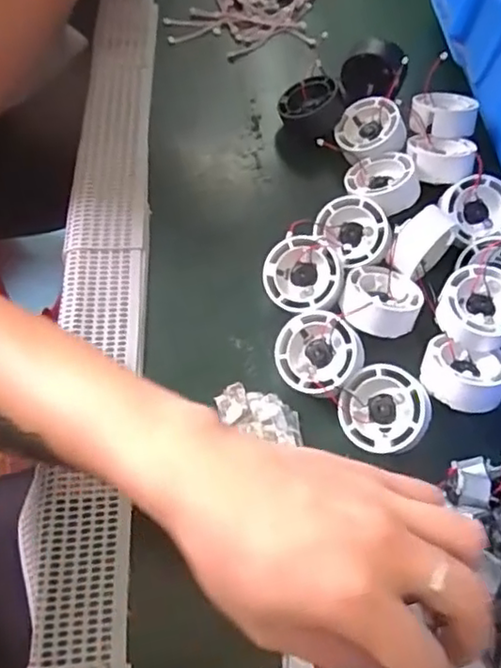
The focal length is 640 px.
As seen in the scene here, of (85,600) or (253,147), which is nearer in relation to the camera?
(85,600)

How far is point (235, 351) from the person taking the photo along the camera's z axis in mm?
449

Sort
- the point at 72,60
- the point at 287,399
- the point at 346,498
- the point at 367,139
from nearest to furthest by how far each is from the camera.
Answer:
1. the point at 346,498
2. the point at 287,399
3. the point at 367,139
4. the point at 72,60

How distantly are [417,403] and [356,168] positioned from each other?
204 millimetres

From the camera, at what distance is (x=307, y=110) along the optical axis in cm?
52.7

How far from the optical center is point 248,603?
25.5 centimetres

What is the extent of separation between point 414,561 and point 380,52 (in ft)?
1.403

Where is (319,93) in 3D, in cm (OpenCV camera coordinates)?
(5.8, -20.3, 52.4)

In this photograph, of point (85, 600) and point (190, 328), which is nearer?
point (85, 600)

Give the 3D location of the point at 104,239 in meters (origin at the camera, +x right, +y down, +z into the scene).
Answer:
(-0.111, -0.073, 0.482)

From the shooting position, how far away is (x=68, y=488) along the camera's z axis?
0.402m

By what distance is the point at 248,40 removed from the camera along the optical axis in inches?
23.64

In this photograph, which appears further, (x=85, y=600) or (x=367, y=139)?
(x=367, y=139)

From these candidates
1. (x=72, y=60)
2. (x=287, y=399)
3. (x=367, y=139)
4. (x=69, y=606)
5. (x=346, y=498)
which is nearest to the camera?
(x=346, y=498)

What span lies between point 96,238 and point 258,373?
6.47 inches

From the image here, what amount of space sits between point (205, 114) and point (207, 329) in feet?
0.718

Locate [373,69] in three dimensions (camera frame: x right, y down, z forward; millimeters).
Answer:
(106, -229, 534)

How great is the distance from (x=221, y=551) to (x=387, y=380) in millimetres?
185

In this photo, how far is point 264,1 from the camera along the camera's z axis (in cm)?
61.6

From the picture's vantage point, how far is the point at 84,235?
1.580 ft

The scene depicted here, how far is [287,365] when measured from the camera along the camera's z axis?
0.424 m

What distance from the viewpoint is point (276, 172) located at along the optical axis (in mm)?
529

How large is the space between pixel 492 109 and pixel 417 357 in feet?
0.821
